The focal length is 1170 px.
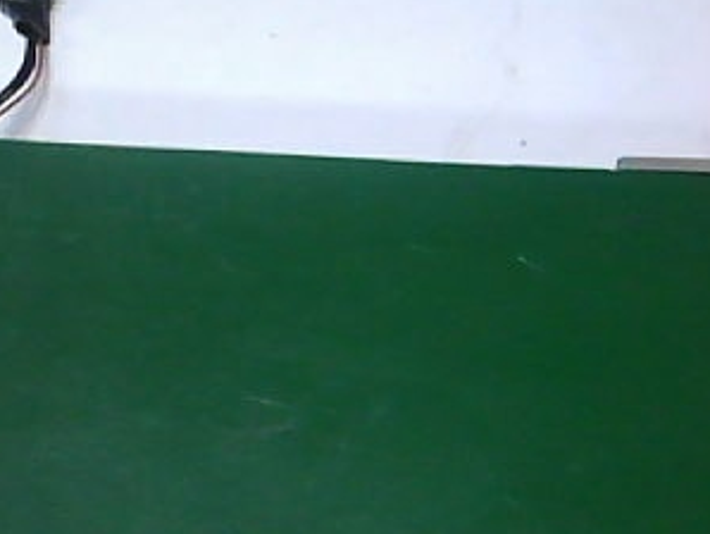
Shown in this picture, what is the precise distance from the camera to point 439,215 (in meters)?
0.345

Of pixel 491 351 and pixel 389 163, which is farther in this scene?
pixel 389 163

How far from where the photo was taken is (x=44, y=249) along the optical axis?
35.0 cm

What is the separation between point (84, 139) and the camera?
17.91 inches

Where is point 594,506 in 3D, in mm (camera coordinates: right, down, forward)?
(62, 62, 298)

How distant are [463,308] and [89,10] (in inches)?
9.38

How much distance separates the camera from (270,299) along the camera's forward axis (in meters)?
0.336

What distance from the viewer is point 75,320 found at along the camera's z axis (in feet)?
1.108

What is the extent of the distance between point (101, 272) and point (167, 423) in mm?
52

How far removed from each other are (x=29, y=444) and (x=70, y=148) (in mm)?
95

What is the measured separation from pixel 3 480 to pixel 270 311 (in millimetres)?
83

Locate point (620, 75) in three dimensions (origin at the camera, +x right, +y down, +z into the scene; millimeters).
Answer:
(103, -74, 454)

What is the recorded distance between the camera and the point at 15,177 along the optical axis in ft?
1.192

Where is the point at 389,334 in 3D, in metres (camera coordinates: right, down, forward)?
(0.010, 0.019, 0.328)

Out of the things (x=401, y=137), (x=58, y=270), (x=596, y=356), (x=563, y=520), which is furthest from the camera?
(x=401, y=137)

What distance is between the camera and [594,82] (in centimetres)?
45.3

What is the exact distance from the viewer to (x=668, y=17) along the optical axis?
46.7 cm

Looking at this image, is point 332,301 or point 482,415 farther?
point 332,301

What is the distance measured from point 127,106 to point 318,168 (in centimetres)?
13.4

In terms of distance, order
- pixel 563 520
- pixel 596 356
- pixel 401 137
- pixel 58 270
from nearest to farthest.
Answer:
pixel 563 520 < pixel 596 356 < pixel 58 270 < pixel 401 137

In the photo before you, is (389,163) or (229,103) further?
(229,103)

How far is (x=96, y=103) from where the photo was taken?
1.522 feet

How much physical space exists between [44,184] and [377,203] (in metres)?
0.100
